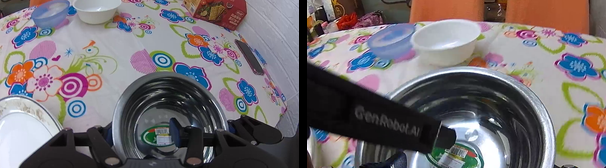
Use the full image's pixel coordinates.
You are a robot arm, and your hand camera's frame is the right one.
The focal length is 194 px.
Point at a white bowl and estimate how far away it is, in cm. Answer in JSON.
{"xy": [447, 42], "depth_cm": 35.0}
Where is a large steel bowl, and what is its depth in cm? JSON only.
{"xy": [507, 106], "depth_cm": 14.1}
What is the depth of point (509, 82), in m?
0.14
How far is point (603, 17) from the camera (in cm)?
73.2
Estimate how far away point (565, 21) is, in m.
0.70
